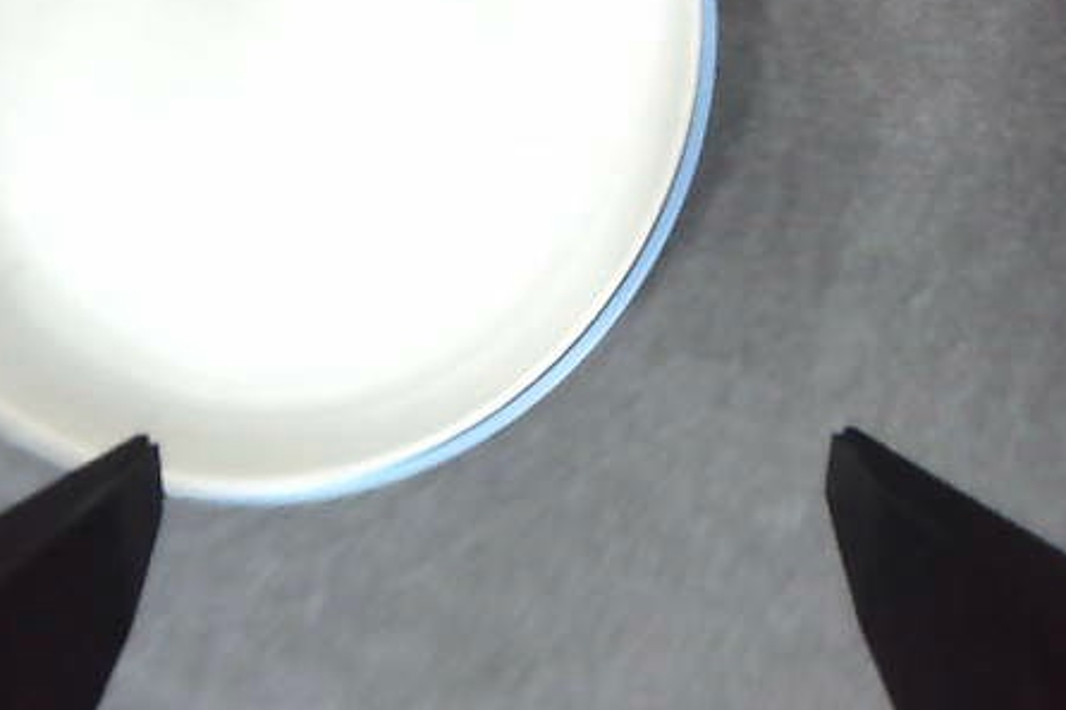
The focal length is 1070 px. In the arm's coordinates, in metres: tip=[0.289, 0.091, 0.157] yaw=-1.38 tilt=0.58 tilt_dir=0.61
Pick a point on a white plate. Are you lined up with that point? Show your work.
White plate: pixel (261, 3)
Spot straight below the gripper: (642, 424)
Offset right in the image ~ -0.092 m
Offset up in the image ~ 0.102 m
Image right, in the arm's axes = (cos(yaw), sin(yaw)) = (cos(-1.38), sin(-1.38)) = (0.190, -0.982)
Image up, in the arm's axes = (-sin(yaw), cos(yaw)) = (0.982, 0.190)
Move = offset right * image right + offset up * image up = -0.092 * (0.190, -0.982) + 0.102 * (0.982, 0.190) = (0.083, 0.110) m
Goal = tip + move = (0.289, 0.091) + (0.083, 0.110) = (0.372, 0.201) m
Distance to move = sqrt(0.083**2 + 0.110**2) = 0.138 m
Lined up (within 0.02 m)? 0.138 >= 0.02, so no
